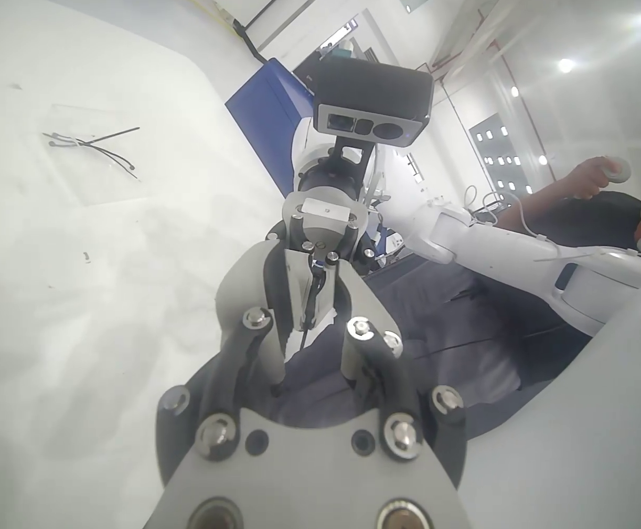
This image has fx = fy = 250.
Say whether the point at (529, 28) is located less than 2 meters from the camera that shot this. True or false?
false
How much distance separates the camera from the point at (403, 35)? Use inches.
209.0
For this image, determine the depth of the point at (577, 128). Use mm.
4590
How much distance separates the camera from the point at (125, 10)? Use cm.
154.8
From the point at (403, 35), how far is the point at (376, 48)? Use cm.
61.7
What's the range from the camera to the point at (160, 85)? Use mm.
448
